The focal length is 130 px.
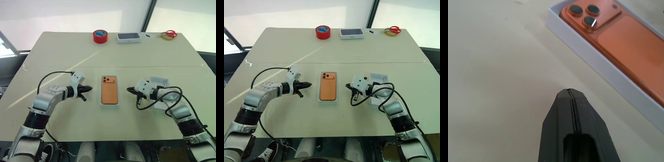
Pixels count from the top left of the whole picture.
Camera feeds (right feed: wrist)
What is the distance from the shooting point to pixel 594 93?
4.67 inches

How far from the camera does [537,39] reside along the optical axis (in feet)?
0.431

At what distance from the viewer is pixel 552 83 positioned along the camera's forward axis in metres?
0.114

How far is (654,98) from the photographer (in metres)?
0.108

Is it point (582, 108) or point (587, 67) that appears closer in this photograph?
point (582, 108)

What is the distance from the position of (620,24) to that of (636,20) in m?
0.030

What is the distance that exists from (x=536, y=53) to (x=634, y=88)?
0.298 feet

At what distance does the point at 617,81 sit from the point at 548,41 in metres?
0.077

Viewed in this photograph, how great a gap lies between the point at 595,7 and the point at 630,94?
0.301ft

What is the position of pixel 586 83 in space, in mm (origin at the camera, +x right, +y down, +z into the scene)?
(27, 2, 122)

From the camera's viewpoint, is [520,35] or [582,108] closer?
[582,108]

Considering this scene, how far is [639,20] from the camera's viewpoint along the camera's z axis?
14.8 cm

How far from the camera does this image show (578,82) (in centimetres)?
12.1

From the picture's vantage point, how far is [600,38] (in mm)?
120

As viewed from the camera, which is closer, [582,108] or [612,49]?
[582,108]

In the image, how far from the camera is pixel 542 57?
4.87 inches

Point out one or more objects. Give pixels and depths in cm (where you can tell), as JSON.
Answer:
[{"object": "phone", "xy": [623, 40]}, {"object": "white box", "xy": [599, 67], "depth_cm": 12.5}]

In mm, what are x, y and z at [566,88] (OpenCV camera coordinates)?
(9, 6, 115)
